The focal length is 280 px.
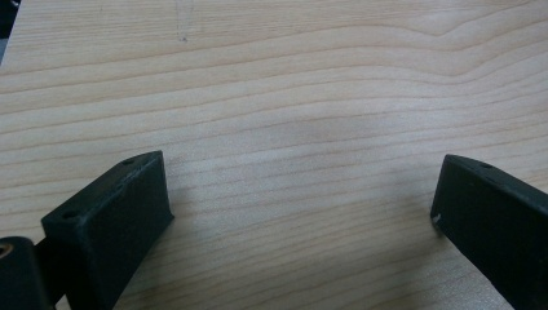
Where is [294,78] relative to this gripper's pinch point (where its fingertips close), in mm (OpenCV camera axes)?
(-1, -41, 8)

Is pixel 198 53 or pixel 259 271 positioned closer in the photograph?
pixel 259 271

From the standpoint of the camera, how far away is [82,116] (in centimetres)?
11.3

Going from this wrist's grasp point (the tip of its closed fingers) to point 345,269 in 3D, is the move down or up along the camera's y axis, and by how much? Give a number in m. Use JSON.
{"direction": "down", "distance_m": 0.029}

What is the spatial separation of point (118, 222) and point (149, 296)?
1.39 inches

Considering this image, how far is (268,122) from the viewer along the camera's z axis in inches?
4.42

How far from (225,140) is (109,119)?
0.049m

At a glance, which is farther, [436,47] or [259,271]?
[436,47]

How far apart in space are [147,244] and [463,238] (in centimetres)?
8.5

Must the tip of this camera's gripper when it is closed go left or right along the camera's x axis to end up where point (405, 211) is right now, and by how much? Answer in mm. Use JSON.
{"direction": "right", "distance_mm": 36}

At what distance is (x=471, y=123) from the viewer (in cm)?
11.3

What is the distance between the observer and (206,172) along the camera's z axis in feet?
0.338

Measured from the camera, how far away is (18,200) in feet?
0.321

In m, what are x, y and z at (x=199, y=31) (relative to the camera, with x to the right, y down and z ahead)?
(-0.036, -0.059, 0.134)

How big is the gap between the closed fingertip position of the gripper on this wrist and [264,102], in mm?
32

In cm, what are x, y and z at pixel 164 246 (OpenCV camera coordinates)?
(-3.6, 3.0, 9.2)

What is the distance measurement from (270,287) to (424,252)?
0.051 meters

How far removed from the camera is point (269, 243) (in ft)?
0.303

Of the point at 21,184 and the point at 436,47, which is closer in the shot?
the point at 21,184

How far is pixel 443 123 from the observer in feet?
0.369

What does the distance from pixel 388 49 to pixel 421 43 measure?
17 millimetres

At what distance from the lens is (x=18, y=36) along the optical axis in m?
0.132

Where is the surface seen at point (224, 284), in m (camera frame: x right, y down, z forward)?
(-0.016, 0.040, 0.087)

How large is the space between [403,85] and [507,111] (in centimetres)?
4.3

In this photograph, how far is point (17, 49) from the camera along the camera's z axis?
0.420ft
